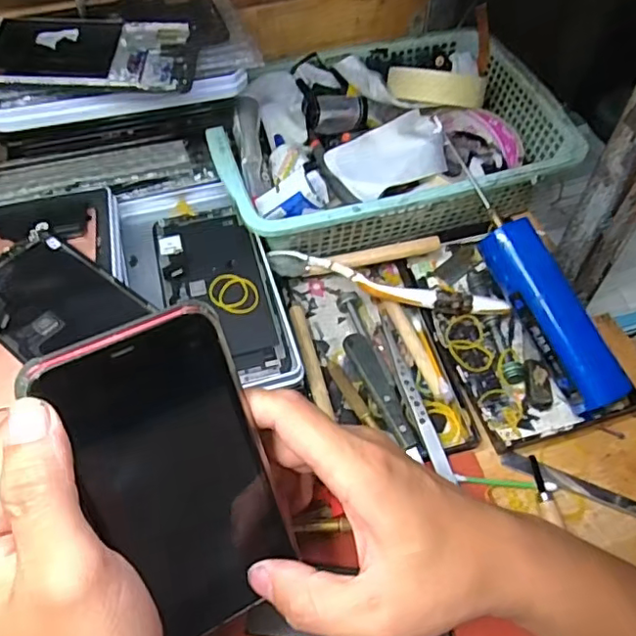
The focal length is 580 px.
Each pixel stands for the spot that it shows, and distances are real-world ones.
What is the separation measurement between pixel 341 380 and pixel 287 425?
14.6 centimetres

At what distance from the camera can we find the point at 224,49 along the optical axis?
0.387 metres

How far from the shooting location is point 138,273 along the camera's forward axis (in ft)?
1.369

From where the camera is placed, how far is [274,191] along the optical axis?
0.424 metres

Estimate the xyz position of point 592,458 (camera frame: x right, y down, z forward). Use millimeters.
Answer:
(175, 89, 367)

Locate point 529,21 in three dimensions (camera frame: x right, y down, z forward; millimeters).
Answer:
(229, -321, 623)

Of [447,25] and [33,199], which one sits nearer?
[33,199]

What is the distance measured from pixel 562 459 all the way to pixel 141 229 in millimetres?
335

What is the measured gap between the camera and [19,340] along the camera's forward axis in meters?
0.335

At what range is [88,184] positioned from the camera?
0.421m

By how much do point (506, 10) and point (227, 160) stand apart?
39.7 centimetres

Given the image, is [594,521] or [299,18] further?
[299,18]

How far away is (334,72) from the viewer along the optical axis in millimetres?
490

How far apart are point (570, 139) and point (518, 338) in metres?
0.159

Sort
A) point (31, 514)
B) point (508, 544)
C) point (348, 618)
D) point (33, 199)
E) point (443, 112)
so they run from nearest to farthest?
point (31, 514), point (348, 618), point (508, 544), point (33, 199), point (443, 112)

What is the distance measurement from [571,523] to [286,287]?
249 mm

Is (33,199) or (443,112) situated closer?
(33,199)

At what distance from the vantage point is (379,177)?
433mm

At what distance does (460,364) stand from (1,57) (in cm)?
35.4

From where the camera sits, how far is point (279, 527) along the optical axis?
0.272 meters

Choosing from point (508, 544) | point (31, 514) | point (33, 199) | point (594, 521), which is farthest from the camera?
point (33, 199)

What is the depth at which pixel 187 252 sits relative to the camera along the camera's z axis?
0.423 m

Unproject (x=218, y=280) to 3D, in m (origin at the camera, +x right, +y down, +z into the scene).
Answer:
(-0.070, -0.027, 0.407)
